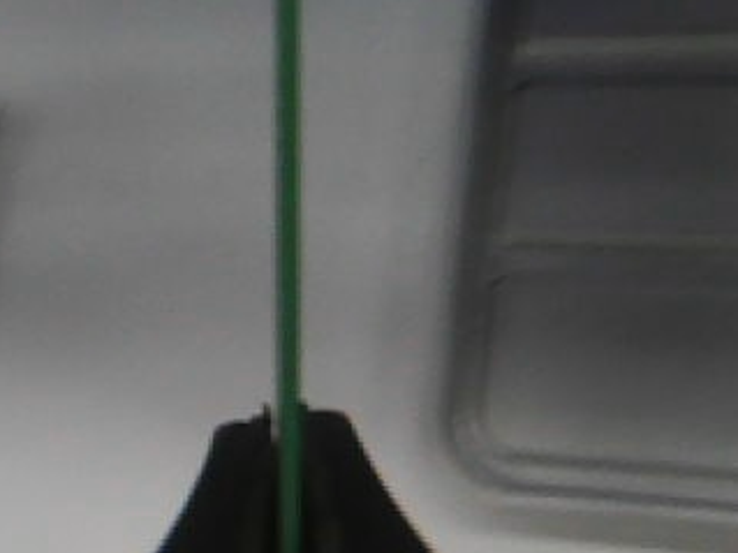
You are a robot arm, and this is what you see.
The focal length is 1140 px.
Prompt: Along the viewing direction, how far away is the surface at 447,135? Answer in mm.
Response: 269 millimeters

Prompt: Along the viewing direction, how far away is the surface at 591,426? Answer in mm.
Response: 243 millimeters

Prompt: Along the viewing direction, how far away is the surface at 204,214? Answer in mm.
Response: 278 millimeters

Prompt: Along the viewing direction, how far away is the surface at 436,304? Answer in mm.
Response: 259 millimeters

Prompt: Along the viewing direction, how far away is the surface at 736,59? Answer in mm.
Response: 256 millimeters

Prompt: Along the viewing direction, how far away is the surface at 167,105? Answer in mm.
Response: 288 millimeters

